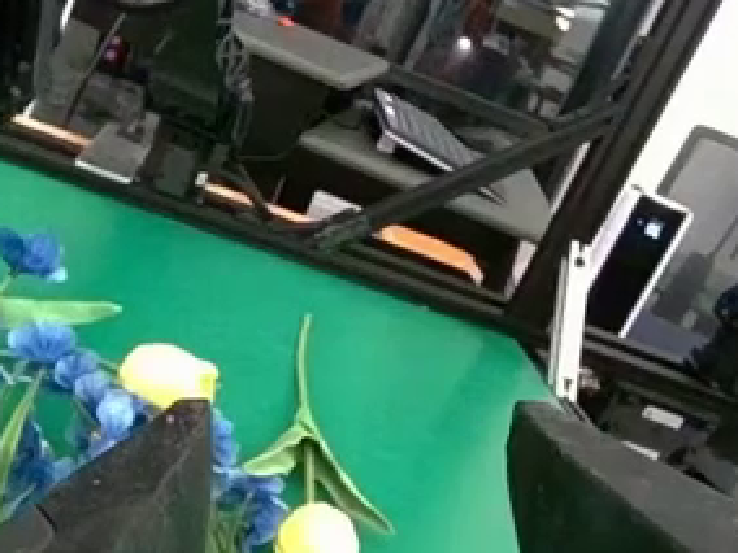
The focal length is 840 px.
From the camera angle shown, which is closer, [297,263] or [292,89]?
[297,263]

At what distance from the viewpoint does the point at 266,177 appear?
1087 millimetres

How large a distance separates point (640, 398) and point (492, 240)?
0.288m

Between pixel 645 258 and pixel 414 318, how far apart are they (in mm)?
1561

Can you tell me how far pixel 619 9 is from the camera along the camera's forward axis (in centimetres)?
364.3

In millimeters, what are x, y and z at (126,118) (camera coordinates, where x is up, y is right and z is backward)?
(175, -270, -913)

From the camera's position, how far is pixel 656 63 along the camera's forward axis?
2.567ft

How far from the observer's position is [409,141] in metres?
1.160

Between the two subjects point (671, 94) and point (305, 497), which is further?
point (671, 94)

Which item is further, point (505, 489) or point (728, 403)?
point (728, 403)

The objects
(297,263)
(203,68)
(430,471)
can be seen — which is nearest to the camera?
(430,471)

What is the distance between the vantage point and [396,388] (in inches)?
24.71

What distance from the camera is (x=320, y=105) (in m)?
1.101

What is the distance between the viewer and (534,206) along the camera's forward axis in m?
1.132

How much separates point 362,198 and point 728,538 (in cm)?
102.2

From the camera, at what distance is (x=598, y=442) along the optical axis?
0.094 meters

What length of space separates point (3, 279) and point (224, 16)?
0.834 ft

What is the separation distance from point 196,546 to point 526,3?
12.467ft

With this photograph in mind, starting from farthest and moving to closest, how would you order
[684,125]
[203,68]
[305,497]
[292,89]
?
[684,125] > [292,89] > [203,68] > [305,497]

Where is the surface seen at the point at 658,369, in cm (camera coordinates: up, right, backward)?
(-9.7, 29.4, -89.2)

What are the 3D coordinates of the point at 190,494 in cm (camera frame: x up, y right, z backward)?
(-2.3, -1.9, -8.7)

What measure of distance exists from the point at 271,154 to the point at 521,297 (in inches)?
15.90

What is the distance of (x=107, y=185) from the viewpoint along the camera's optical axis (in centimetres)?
74.1
